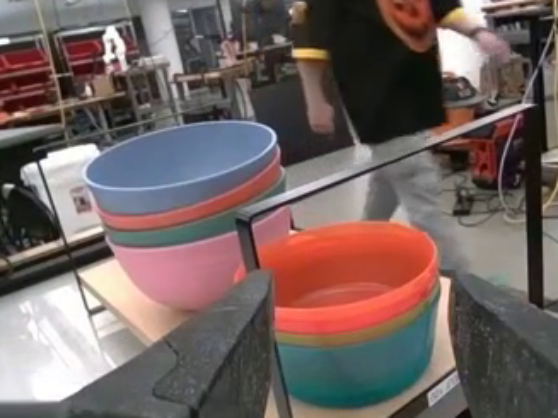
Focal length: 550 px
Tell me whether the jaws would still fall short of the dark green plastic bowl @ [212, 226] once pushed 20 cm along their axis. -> yes
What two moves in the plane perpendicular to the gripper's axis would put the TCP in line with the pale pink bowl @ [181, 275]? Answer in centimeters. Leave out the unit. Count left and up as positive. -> [+10.6, -13.8]
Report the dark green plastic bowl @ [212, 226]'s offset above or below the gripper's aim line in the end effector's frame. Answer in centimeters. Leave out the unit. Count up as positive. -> -9.9
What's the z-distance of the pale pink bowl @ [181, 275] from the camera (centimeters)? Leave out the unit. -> 40.6
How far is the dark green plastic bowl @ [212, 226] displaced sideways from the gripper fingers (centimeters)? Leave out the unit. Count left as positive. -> +8.1
